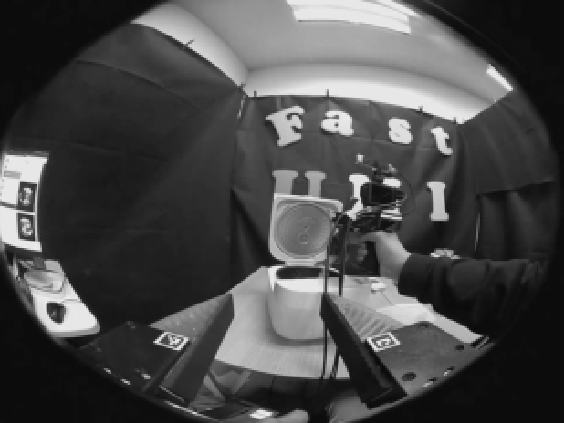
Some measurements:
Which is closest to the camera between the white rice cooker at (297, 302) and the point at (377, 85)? The white rice cooker at (297, 302)
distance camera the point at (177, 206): 29.9 in
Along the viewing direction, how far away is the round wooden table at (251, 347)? 11.5 in
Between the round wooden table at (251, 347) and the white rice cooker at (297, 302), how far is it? 6.5 in
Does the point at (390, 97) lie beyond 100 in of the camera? No
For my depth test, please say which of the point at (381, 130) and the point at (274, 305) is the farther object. The point at (381, 130)
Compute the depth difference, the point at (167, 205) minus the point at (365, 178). -12.1 in
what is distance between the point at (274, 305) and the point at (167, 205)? 25.9 in
